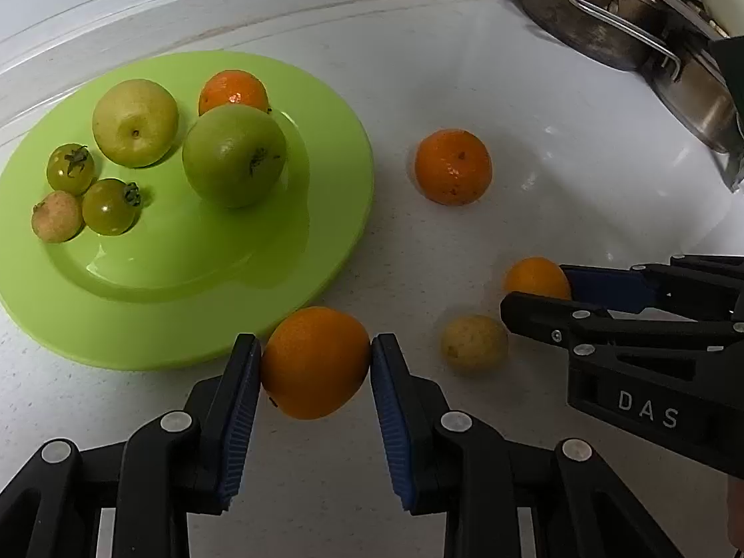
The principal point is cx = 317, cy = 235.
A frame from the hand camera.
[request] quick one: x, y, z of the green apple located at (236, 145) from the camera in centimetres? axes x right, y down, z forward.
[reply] -3.4, -4.2, 17.3
